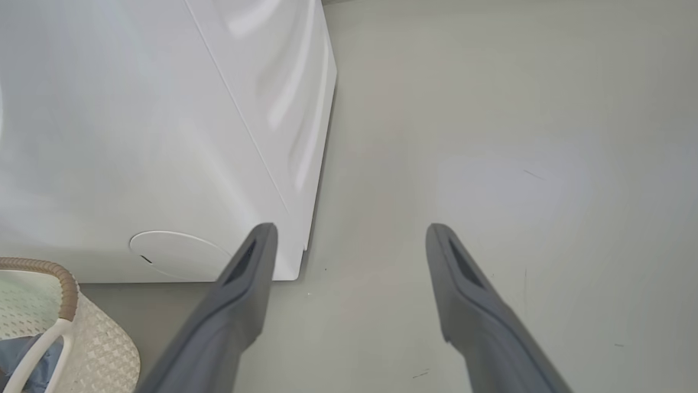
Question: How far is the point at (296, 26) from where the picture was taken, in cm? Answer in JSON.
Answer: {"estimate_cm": 44.1}

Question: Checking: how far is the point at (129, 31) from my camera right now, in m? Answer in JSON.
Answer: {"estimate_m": 0.186}

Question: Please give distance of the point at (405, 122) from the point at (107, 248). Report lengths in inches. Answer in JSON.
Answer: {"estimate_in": 16.1}

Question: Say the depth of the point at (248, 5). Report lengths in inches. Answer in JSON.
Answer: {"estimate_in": 12.3}

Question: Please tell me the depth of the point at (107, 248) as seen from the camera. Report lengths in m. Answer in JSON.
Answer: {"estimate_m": 0.378}

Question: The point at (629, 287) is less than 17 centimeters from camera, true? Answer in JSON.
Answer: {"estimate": false}

